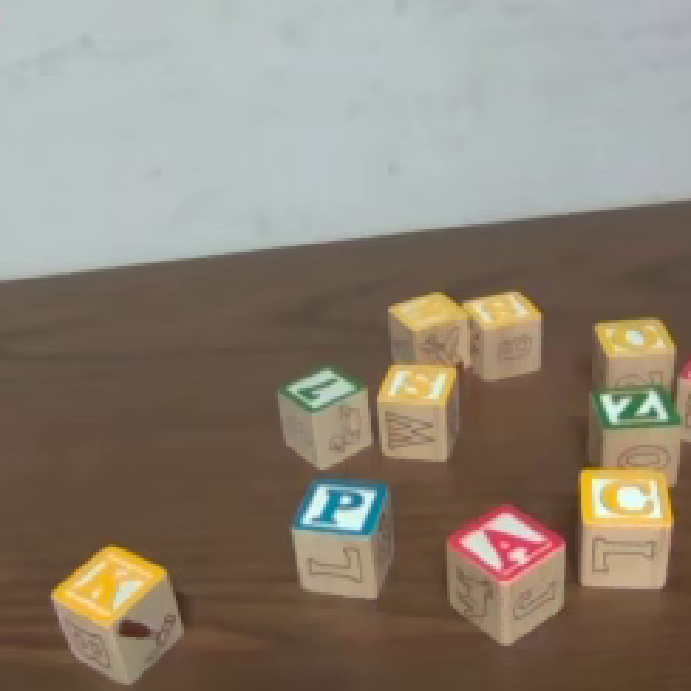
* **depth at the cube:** 296 mm
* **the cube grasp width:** 43 mm
